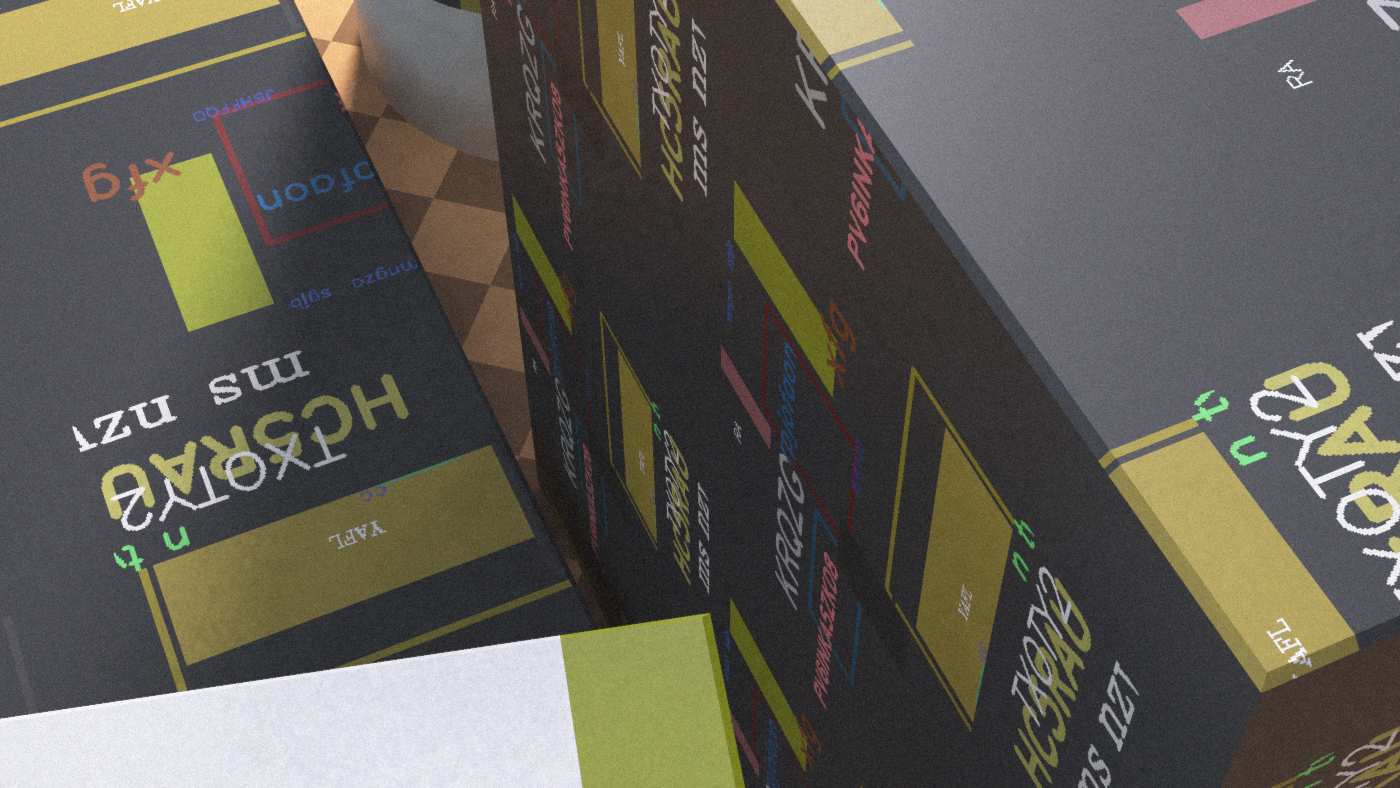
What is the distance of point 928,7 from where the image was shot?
0.170 meters

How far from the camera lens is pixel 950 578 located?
18.0 cm

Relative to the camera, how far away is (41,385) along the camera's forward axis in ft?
1.153

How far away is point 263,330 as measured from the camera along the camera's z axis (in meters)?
0.358

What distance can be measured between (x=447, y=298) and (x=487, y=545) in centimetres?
7.9

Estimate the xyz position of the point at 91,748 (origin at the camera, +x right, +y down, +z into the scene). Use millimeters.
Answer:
(-48, 28, 163)

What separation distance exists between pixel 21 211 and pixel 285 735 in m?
0.239

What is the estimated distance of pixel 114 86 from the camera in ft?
1.297

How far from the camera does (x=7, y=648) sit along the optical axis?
32.0cm

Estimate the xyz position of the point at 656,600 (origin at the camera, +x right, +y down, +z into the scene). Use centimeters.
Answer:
(-0.6, 3.1, 30.5)

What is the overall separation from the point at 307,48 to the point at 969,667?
258mm

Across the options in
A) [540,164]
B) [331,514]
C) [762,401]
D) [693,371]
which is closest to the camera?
[762,401]

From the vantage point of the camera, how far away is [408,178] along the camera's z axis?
415mm

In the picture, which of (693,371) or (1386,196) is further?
(693,371)

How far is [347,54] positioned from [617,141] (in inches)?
8.54

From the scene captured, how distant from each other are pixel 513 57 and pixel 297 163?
0.403 ft

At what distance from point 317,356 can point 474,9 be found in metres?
0.076

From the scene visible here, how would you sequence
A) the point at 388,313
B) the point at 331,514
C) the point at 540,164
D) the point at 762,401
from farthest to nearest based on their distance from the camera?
the point at 388,313
the point at 331,514
the point at 540,164
the point at 762,401

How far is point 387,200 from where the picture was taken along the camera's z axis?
1.241ft

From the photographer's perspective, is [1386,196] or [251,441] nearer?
[1386,196]

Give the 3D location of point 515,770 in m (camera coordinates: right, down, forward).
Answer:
(-0.015, 0.030, 0.162)

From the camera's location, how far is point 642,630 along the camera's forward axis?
0.555ft
